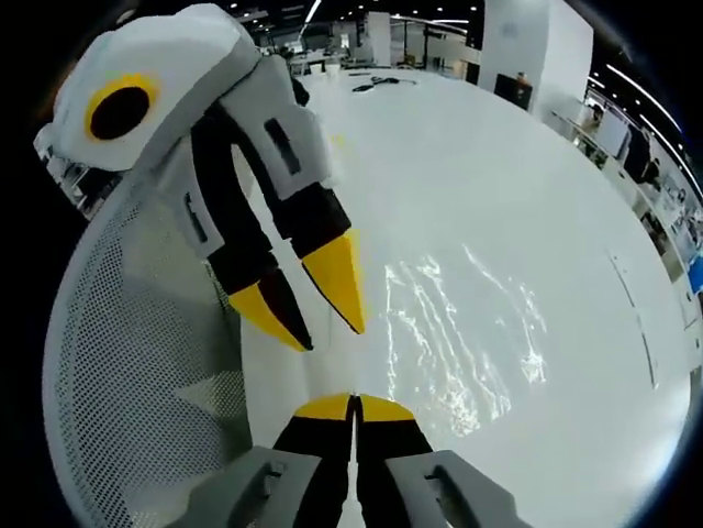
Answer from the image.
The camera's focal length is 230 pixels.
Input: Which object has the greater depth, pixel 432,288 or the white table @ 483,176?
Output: the white table @ 483,176
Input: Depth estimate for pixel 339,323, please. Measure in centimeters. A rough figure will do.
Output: about 19 centimeters
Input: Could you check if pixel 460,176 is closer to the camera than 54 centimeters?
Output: yes
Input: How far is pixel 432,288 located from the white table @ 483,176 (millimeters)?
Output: about 245 millimeters
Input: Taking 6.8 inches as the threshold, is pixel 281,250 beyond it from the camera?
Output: yes
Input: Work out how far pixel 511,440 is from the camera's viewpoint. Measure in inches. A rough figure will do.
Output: about 5 inches
